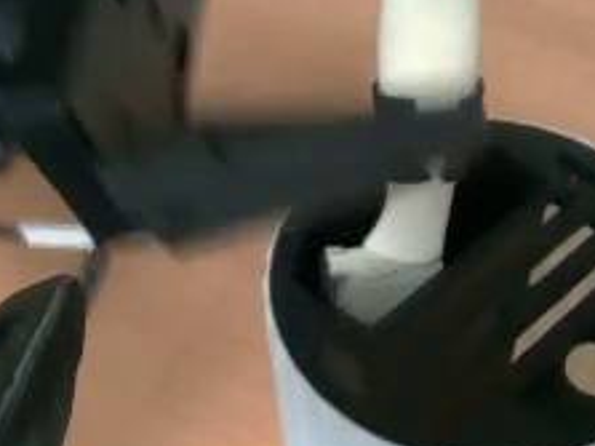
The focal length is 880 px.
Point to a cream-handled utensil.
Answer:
(425, 17)

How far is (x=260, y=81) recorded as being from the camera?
2.135 feet

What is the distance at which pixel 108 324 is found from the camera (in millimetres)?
509

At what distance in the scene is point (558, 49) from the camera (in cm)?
62.5

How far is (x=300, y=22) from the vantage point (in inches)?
27.32

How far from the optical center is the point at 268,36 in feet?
2.255

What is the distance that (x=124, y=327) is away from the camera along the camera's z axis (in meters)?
0.508
